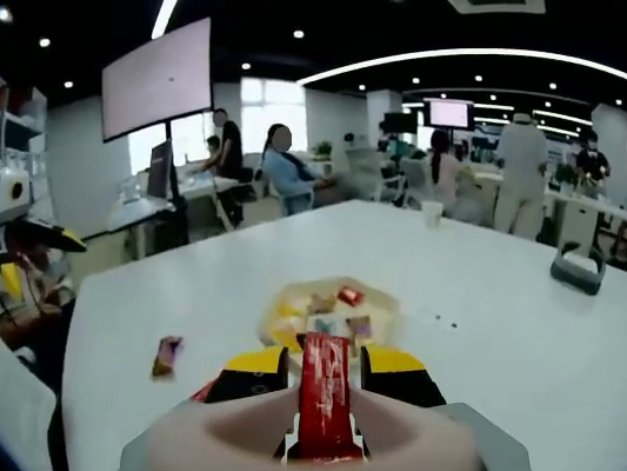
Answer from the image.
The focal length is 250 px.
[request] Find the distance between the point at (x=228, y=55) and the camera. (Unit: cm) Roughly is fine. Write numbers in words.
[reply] three hundred twenty-seven centimetres
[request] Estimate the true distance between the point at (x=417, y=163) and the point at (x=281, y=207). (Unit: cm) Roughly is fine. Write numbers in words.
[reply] one hundred twenty-six centimetres
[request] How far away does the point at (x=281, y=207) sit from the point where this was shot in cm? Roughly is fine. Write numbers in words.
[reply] two hundred eleven centimetres
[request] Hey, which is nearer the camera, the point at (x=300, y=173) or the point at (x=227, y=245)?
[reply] the point at (x=227, y=245)
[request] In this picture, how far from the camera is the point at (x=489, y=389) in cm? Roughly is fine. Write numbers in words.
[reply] twenty-one centimetres
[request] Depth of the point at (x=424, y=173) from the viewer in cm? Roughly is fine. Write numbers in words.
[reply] one hundred ninety-nine centimetres
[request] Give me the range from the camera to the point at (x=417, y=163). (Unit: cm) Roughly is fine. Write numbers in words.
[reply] two hundred two centimetres
